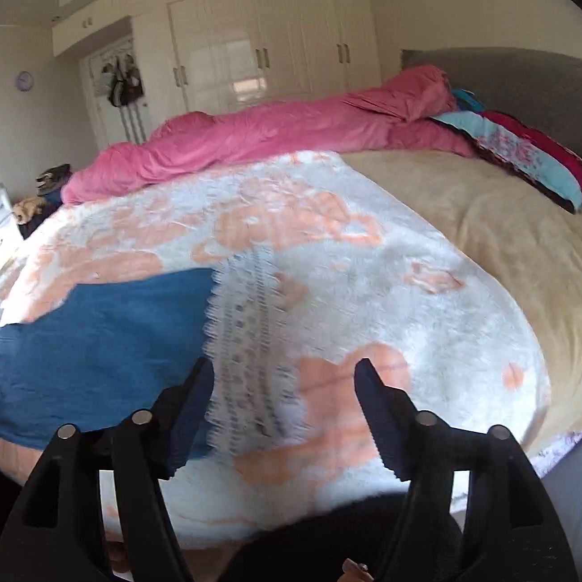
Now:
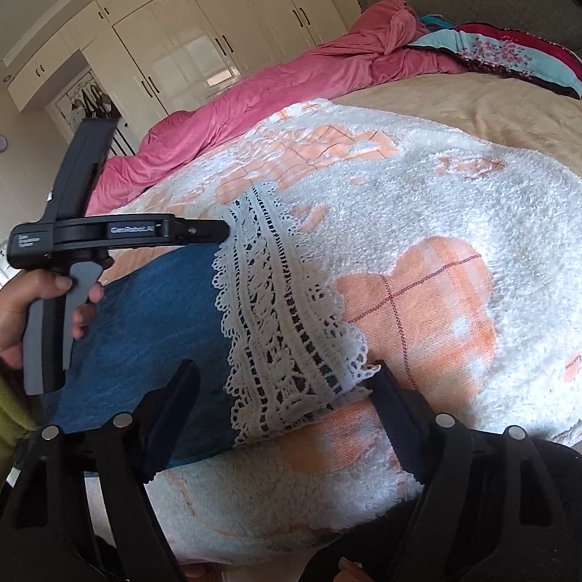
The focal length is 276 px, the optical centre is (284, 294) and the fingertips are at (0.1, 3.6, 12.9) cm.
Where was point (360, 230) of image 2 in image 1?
[325, 321]
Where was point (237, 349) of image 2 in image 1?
[218, 388]
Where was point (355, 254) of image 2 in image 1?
[316, 341]
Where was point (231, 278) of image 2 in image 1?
[220, 331]
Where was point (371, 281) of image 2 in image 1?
[322, 365]
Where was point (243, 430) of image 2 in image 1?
[216, 448]
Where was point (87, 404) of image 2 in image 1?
[75, 393]
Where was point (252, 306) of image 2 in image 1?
[233, 363]
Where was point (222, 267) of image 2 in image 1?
[214, 318]
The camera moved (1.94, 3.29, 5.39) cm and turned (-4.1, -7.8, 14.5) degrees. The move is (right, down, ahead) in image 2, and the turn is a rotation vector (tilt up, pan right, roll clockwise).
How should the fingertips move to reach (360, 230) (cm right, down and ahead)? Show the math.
Same point in image 1: (325, 321)
Lens distortion: small
Corrected for the turn = (325, 321) rotated by (4.1, 7.8, -14.5) degrees = (367, 286)
Parallax in y = 286 - 230 = 56 px
Pixels from centre = 286 - 294 = -8 px
Depth = (focal length × move down - pixels from centre × move ahead) / parallax = (276 × 3.29 - (-8) × 5.39) / 56 = (908.04 - (-43.12)) / 56 = 951.16 / 56 = 17.0 cm
Right of the camera ≈ 4.9 cm
Down from the camera ≈ -4.1 cm
Offset = (right, down, depth) - fingertips = (4.9, -4.1, 17.0) - (0.1, 3.6, 12.9) = (4.8, -7.7, 4.1) cm
Between the fingers? no
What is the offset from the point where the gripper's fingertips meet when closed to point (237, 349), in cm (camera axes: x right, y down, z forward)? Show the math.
Same point in image 1: (218, 388)
Lens distortion: small
Corrected for the turn = (218, 388) rotated by (4.1, 7.8, -14.5) degrees = (279, 373)
Parallax in x = 279 - 237 = 42 px
Pixels from centre = 279 - 284 = -5 px
Depth = (focal length × move right - pixels from centre × move ahead) / parallax = (276 × 1.94 - (-5) × 5.39) / 42 = (535.44 - (-26.95)) / 42 = 562.39 / 42 = 13.4 cm
Right of the camera = (x - centre x) × depth / focal length = (237 - 284) × 13.4 / 276 = -2.3 cm
Down from the camera = (y - centre y) × depth / focal length = (349 - 294) × 13.4 / 276 = 2.7 cm
Offset = (right, down, depth) - fingertips = (-2.3, 2.7, 13.4) - (0.1, 3.6, 12.9) = (-2.4, -0.9, 0.5) cm
Between the fingers? maybe
